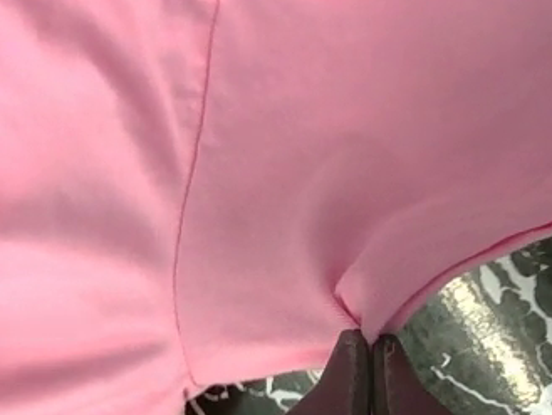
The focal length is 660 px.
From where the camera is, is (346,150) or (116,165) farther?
(116,165)

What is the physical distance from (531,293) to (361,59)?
0.104m

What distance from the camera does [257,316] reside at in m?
0.253

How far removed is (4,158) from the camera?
0.300 m

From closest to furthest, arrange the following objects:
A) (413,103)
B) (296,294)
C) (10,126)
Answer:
(413,103) → (296,294) → (10,126)

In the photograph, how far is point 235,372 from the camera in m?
0.264

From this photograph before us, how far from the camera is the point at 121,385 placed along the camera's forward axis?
0.293 m

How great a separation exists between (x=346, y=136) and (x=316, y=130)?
12 mm

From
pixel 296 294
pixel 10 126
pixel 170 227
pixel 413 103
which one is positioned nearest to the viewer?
pixel 413 103

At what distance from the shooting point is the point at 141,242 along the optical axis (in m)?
0.274

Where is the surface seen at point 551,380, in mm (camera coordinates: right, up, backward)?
(106, -66, -236)

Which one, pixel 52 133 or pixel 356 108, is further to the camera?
pixel 52 133

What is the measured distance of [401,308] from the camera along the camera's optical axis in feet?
0.564

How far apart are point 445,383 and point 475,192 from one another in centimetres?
9.9

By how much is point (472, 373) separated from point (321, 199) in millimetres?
96

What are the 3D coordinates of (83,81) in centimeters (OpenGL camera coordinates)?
(-7.2, 4.8, -27.0)

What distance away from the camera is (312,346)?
24.2 cm

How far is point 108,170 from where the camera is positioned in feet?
0.901

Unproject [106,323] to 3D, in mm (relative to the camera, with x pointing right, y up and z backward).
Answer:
(-71, -50, -290)

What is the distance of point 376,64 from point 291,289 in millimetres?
85

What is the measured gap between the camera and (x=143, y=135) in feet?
0.864

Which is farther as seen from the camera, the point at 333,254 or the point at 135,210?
the point at 135,210

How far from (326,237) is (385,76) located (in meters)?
0.058
